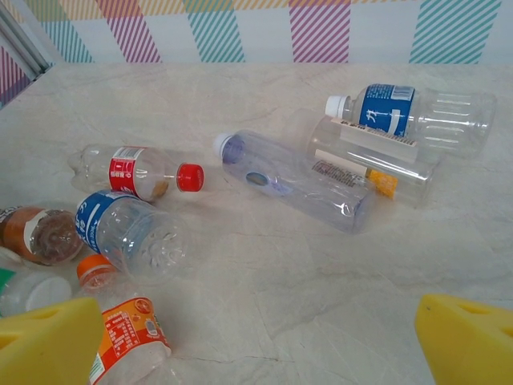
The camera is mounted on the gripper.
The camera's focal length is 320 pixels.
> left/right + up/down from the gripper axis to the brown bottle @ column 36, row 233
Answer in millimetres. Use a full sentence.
In gripper coordinates, pointing the fingers straight at the brown bottle @ column 36, row 233 calls for a shift of 207 millimetres left and 92 millimetres down.
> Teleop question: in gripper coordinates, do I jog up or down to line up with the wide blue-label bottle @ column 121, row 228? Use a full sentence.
For pointing at the wide blue-label bottle @ column 121, row 228, the required vertical shift in the tool frame is down.
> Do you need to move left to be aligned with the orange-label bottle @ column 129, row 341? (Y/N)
Y
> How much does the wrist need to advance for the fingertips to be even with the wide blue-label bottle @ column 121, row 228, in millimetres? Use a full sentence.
In the gripper's forward direction, the gap from the tips to the wide blue-label bottle @ column 121, row 228 measures 161 millimetres.
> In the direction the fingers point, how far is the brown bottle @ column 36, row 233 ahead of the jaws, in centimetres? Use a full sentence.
The along-axis distance from the fingertips to the brown bottle @ column 36, row 233 works out to 18.0 centimetres.
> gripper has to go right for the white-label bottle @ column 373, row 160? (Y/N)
Y
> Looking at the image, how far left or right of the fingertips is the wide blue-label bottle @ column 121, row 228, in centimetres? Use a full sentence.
The left-right offset of the wide blue-label bottle @ column 121, row 228 with respect to the end effector is 11.6 centimetres left.
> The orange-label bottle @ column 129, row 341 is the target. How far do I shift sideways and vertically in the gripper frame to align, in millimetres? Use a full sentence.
Aligning the claw with the orange-label bottle @ column 129, row 341 in the gripper's own frame takes 90 millimetres left and 120 millimetres down.
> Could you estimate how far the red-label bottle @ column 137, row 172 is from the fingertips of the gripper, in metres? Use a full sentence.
The separation between the fingertips and the red-label bottle @ column 137, row 172 measures 0.276 metres.
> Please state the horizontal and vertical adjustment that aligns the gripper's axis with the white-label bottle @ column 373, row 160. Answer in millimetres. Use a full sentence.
To center the white-label bottle @ column 373, row 160 on the tool axis, the gripper moves 109 millimetres right and 29 millimetres down.
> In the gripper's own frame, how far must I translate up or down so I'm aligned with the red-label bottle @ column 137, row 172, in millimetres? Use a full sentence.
The gripper's vertical error to the red-label bottle @ column 137, row 172, expressed in its own frame, is 54 millimetres down.
